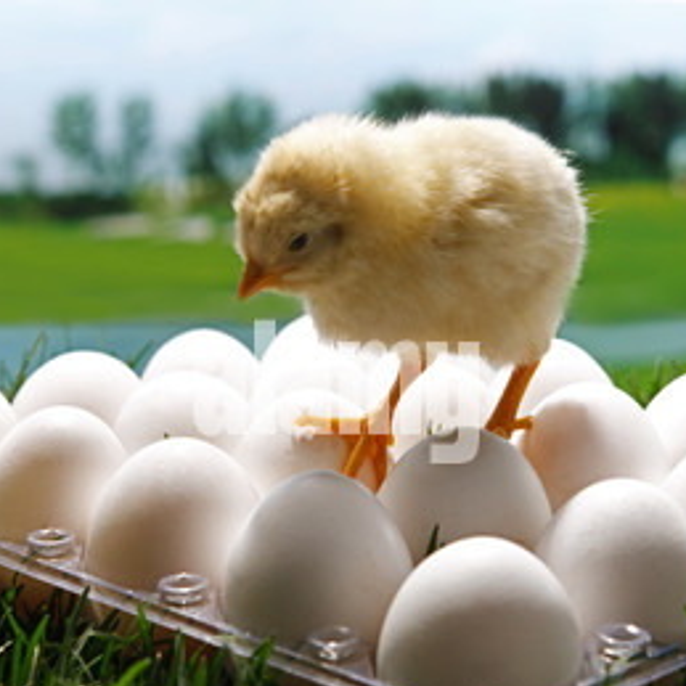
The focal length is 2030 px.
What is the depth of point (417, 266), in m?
0.509
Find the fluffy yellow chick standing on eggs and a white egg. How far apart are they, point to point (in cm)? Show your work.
Fluffy yellow chick standing on eggs: pixel (419, 242), depth ≈ 50.9 cm
White egg: pixel (483, 631), depth ≈ 46.1 cm
Difference in the image plane ≈ 9.4 cm
Depth difference = 50.9 − 46.1 = 4.8 cm
Total distance = √(difference in the image plane² + depth difference²) = √(9.4² + 4.8²) = 10.6 cm
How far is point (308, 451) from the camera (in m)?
0.551
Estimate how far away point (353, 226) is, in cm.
50.6
